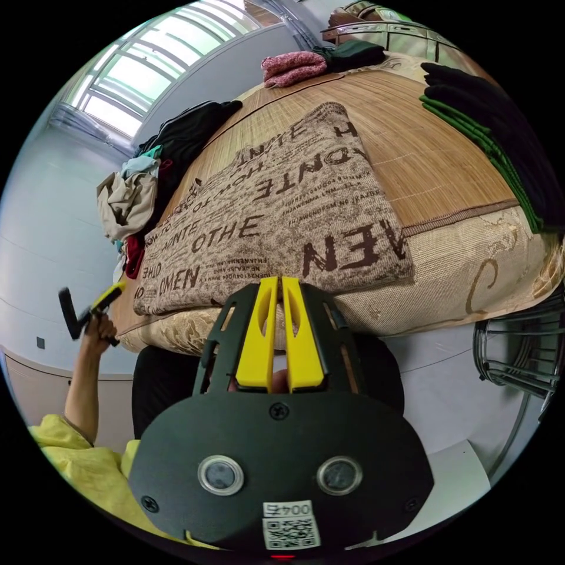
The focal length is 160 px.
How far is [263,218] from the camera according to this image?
16.4 cm

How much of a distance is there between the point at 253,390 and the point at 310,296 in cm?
6.1

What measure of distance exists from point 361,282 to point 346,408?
8.2cm

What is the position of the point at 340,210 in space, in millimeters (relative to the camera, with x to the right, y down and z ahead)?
(46, -61, 117)

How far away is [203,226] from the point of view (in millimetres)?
233

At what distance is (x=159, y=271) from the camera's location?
0.924 ft

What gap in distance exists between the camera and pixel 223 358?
0.067 meters

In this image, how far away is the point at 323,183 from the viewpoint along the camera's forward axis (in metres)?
0.131

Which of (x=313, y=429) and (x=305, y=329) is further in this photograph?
(x=305, y=329)

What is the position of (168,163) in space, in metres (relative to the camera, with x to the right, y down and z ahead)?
(-0.469, -0.510, 0.458)

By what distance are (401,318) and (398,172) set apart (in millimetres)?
151

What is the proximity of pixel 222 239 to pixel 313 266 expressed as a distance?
12.6cm

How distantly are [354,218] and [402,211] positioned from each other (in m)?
0.059

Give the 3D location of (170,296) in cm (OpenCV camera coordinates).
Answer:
(-17.1, 1.3, 21.9)

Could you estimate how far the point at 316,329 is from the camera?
7.9cm

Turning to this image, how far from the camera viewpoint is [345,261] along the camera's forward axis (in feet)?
0.357

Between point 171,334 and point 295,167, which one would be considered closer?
point 295,167

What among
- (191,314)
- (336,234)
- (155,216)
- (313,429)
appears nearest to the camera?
(313,429)

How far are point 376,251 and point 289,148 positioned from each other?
0.635 ft

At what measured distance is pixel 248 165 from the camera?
0.739ft

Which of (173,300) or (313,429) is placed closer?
(313,429)

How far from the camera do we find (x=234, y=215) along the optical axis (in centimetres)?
19.4

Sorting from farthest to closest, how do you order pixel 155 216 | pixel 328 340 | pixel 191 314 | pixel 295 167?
pixel 155 216, pixel 191 314, pixel 295 167, pixel 328 340
